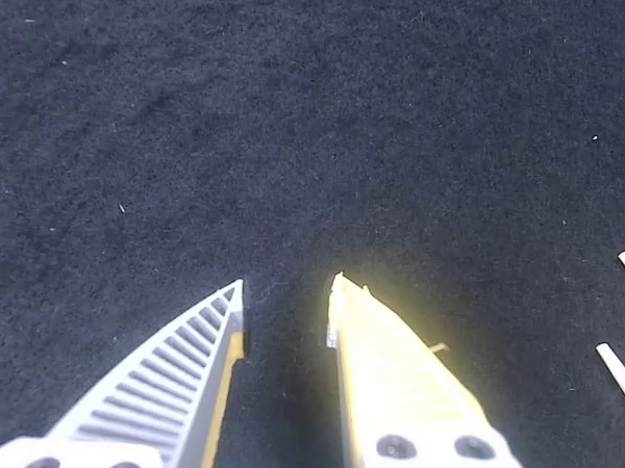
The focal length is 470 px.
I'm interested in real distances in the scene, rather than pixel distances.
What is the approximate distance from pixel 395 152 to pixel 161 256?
0.298 ft

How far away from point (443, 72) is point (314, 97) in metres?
0.053

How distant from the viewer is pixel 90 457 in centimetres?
6.7

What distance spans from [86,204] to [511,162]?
6.07 inches

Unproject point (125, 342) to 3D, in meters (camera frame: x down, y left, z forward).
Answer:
(0.034, 0.058, 0.147)

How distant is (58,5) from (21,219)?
75mm

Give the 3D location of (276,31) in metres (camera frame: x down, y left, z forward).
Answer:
(-0.075, 0.013, 0.174)

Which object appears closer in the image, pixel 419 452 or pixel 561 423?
pixel 419 452

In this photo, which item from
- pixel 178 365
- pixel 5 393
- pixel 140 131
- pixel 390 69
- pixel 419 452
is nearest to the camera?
pixel 419 452

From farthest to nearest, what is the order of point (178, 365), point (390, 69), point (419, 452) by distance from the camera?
point (390, 69), point (178, 365), point (419, 452)

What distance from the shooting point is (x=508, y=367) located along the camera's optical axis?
17.1 cm

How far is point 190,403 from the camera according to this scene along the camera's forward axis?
0.281ft

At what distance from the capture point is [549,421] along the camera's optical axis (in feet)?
0.560

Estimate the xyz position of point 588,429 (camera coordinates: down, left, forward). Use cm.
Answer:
(7.0, -9.8, 17.3)

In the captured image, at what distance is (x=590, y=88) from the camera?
19.7 cm

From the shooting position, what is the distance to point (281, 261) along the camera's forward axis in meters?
0.161

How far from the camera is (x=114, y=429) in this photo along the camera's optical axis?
7.8 cm

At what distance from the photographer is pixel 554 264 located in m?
0.181

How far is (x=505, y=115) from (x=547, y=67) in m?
0.030

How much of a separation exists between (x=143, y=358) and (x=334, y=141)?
105 millimetres

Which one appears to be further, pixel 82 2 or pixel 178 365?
pixel 82 2

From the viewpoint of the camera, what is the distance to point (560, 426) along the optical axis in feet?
0.562

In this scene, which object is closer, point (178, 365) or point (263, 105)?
point (178, 365)
